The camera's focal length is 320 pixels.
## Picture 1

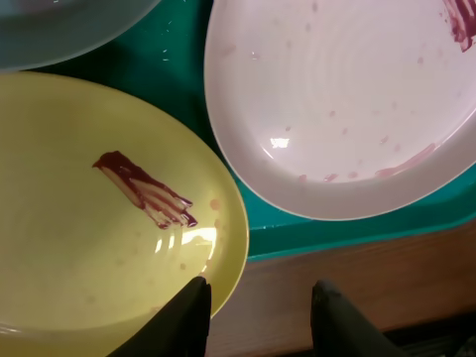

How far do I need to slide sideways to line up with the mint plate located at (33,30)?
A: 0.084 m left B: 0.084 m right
A

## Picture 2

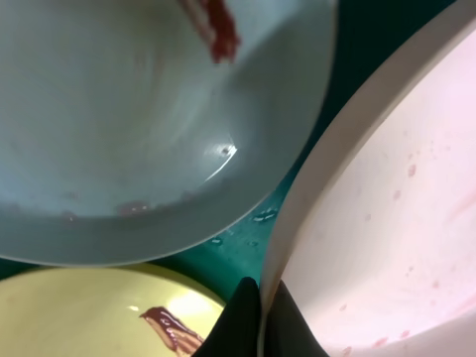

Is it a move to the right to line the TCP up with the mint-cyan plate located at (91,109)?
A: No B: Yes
A

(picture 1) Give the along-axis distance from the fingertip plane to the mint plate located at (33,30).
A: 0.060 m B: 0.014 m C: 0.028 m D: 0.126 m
A

